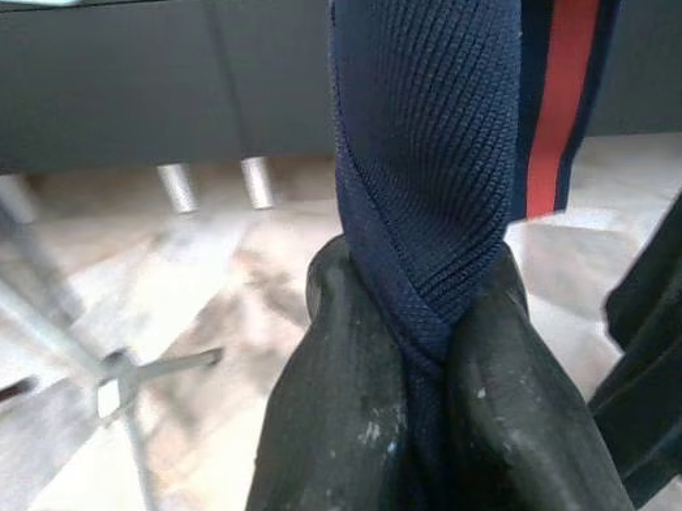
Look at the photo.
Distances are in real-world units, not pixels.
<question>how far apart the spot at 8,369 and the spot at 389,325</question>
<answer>Approx. 45.0 inches.</answer>
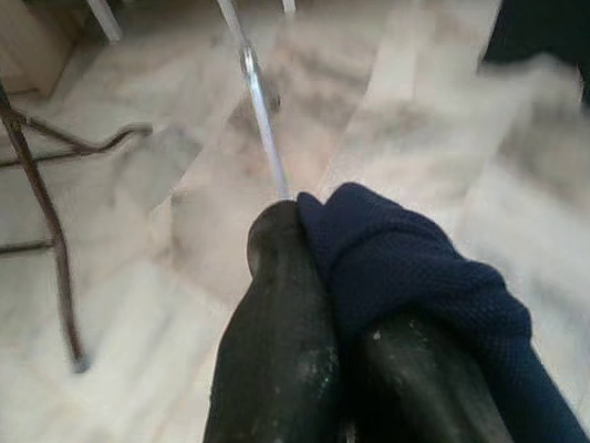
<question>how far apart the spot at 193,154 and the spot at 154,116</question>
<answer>Approx. 7.7 inches.</answer>
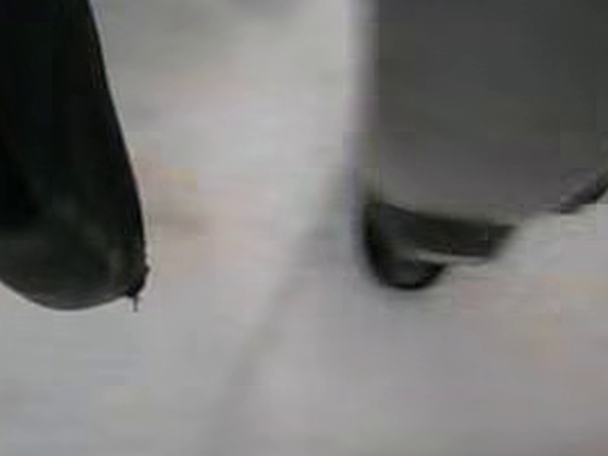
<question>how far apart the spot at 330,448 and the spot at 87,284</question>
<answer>Approx. 18.7 inches.</answer>
